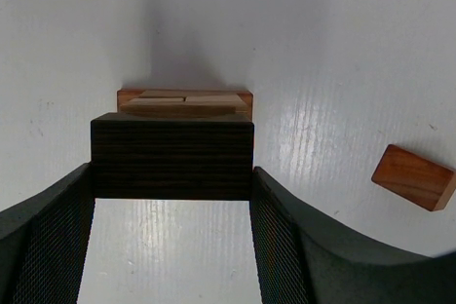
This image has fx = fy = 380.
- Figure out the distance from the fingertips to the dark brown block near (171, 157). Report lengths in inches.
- Looks like 0.6 in.
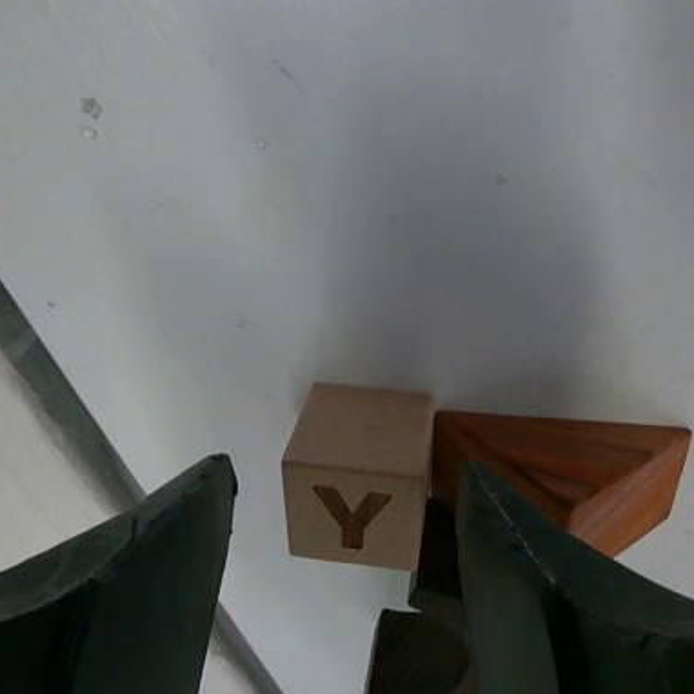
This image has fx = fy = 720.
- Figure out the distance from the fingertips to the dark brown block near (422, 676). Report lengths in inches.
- Looks like 3.2 in.
